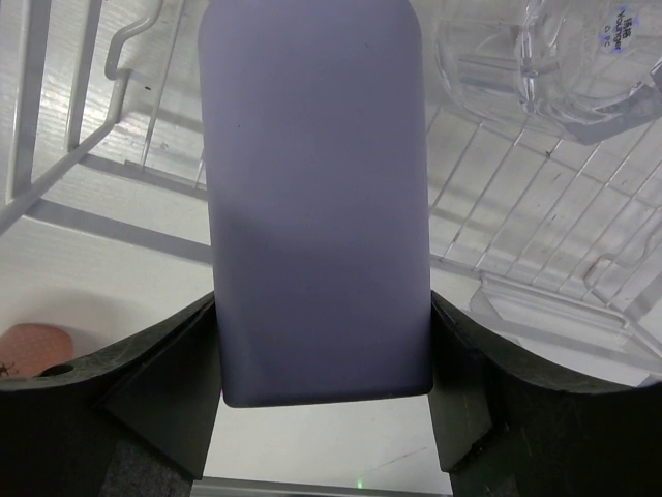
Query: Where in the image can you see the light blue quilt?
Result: I can't find the light blue quilt in this picture.
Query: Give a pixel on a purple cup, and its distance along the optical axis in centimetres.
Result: (316, 197), 10.3cm
